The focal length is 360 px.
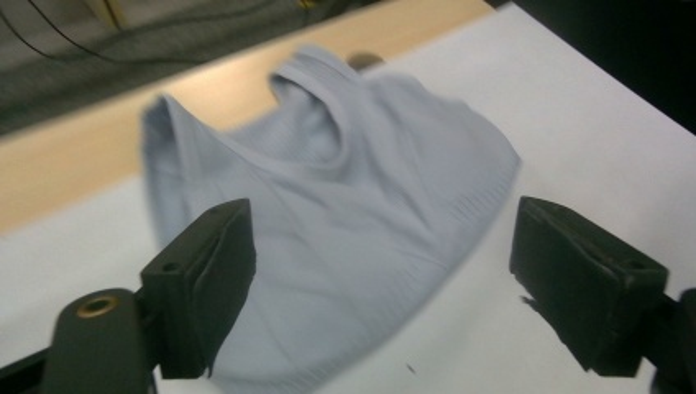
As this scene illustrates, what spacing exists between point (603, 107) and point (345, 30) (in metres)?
0.31

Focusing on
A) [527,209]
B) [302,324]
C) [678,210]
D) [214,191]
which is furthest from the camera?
[678,210]

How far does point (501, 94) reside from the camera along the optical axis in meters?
0.39

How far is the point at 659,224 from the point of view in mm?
337

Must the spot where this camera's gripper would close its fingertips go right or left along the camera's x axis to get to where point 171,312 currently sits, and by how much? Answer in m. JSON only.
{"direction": "left", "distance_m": 0.042}

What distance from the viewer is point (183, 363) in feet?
0.22

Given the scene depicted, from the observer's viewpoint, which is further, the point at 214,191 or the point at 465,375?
the point at 214,191

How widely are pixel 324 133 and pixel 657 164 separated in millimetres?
354

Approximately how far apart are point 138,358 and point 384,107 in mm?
325

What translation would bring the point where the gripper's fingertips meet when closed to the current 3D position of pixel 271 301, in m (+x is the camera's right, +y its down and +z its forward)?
(-0.063, 0.065, 0.134)

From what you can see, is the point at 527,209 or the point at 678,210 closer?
the point at 527,209

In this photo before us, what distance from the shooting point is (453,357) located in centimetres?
25.0

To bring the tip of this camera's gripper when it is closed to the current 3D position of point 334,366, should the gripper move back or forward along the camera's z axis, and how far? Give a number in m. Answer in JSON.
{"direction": "forward", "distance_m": 0.121}

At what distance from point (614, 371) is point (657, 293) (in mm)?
19

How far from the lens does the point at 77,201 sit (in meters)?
0.26

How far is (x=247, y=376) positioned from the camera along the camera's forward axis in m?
0.22

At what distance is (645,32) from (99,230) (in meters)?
0.63

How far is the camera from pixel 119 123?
31.1cm

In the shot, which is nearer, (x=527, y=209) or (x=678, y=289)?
(x=527, y=209)

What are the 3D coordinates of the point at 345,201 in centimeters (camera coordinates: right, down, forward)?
(-0.2, 0.3, 29.3)

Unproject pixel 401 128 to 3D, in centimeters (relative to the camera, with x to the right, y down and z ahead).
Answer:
(5.0, -6.5, 34.0)

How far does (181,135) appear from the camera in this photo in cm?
29.5

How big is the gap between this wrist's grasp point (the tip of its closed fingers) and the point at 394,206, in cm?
18.8

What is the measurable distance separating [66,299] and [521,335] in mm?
315

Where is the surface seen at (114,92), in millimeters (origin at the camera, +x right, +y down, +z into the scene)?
(-729, -326, 1101)

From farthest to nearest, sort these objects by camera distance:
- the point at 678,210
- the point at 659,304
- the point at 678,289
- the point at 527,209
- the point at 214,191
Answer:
the point at 678,210
the point at 678,289
the point at 214,191
the point at 527,209
the point at 659,304

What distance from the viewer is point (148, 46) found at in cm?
120.3
